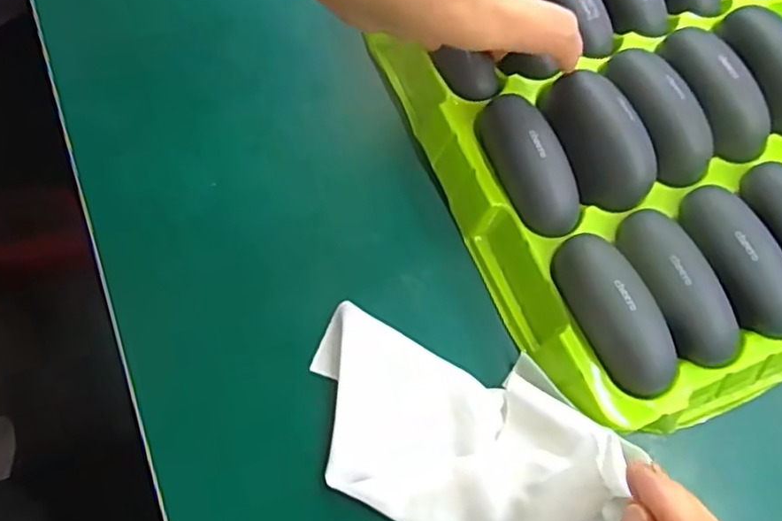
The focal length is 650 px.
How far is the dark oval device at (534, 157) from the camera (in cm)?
27.7
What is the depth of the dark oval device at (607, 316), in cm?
25.1
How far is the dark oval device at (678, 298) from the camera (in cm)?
25.4
